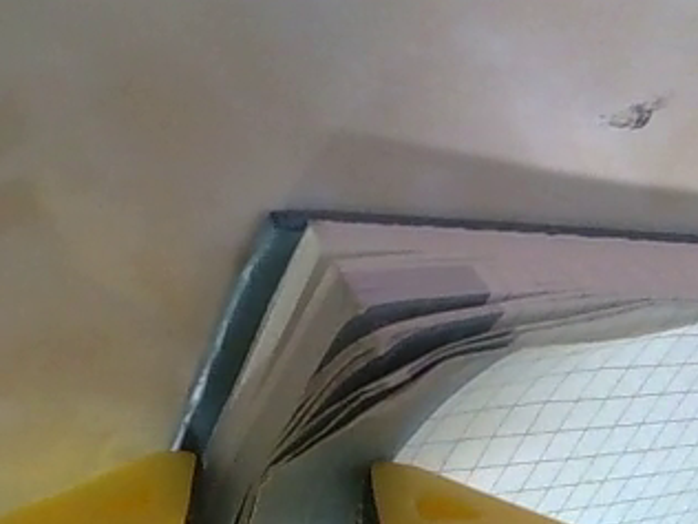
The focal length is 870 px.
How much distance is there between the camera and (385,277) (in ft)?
0.259

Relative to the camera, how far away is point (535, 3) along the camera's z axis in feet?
0.259

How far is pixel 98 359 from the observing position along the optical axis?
82 millimetres

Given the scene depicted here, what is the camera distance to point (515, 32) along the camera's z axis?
0.080 m

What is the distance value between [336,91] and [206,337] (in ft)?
0.093

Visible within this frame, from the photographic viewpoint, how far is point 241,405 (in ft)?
0.288

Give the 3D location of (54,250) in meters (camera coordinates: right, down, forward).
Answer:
(-0.025, -0.001, 0.072)

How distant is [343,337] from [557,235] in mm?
37

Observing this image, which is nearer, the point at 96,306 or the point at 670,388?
the point at 96,306

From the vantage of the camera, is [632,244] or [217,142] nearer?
[217,142]

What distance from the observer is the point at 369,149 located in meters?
0.081

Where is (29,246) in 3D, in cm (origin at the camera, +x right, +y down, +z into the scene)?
(-2.6, -0.1, 7.0)

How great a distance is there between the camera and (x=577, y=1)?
0.081 m

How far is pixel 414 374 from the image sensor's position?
0.272ft

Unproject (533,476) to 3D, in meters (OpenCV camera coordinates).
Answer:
(0.024, 0.027, 0.117)

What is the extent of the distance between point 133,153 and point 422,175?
0.030 metres

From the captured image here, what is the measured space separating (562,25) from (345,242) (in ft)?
0.095

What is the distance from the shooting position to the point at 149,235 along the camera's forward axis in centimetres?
7.5

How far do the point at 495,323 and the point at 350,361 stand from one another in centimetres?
1.6

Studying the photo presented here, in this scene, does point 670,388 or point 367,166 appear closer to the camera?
point 367,166
